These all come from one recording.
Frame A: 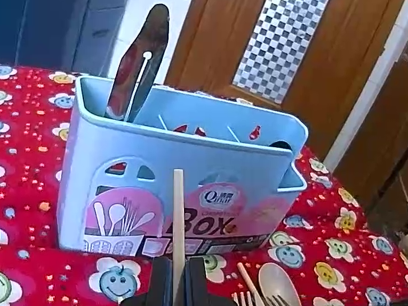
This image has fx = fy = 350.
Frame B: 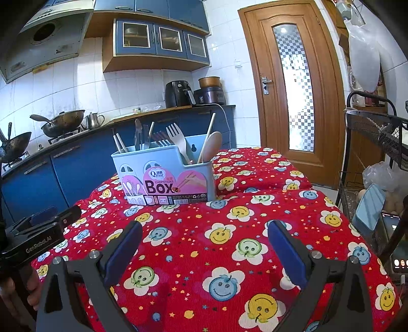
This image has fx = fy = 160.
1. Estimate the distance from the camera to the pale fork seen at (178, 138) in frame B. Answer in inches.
11.5
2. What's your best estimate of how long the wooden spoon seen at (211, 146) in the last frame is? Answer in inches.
2.0
